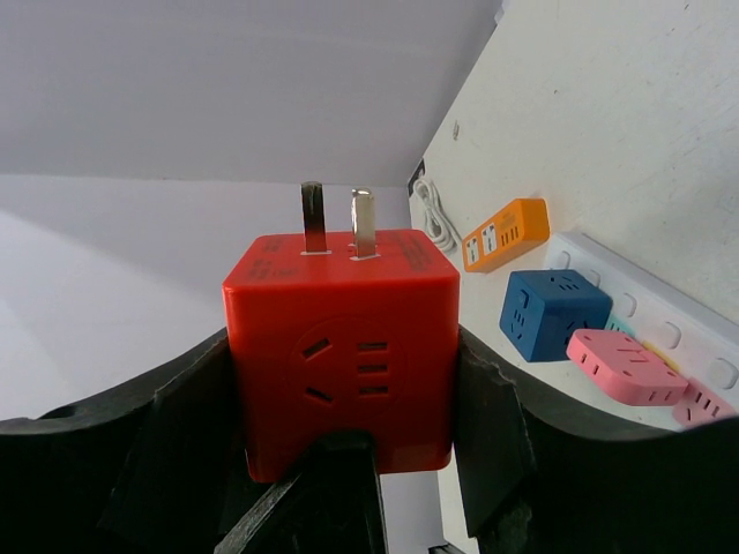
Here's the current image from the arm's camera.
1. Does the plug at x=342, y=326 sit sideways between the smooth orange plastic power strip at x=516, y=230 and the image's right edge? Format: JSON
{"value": "no"}
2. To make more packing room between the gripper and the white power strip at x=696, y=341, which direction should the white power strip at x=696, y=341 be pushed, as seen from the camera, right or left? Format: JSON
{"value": "right"}
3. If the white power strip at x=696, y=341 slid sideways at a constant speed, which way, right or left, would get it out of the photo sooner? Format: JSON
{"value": "right"}
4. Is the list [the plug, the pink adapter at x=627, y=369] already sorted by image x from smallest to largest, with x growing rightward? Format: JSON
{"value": "yes"}
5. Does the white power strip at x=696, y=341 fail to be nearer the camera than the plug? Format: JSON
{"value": "yes"}
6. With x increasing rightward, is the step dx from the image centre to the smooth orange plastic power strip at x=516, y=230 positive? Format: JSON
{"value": "yes"}
